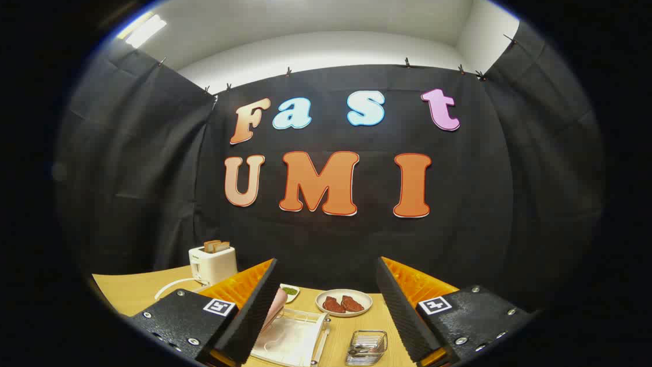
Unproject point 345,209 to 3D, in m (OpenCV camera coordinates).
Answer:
(0.076, 0.120, 0.746)

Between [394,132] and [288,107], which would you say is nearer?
[394,132]

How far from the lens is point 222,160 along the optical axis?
1.012 metres

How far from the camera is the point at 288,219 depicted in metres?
0.810

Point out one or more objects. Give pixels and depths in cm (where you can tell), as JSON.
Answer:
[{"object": "wooden table", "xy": [136, 291]}, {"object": "dish rack", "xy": [293, 338]}, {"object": "pinkish plate", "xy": [274, 309]}, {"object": "round dish", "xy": [344, 302], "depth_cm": 51.4}]

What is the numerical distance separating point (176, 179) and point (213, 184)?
0.254 meters

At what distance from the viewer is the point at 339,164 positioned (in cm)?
78.7

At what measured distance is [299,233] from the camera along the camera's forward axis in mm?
785

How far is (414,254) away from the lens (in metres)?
0.649

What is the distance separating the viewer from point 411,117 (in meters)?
0.768

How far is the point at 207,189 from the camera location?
997 millimetres

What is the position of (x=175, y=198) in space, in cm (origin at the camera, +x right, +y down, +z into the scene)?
(-89.3, 10.5, 86.2)

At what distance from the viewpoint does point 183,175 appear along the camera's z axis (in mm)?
932

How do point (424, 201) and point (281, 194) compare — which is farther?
point (281, 194)

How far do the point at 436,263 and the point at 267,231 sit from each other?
76.0cm

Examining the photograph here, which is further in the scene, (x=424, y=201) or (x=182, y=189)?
(x=182, y=189)

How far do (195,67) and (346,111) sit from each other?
7.747 ft

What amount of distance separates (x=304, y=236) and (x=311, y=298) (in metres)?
0.302
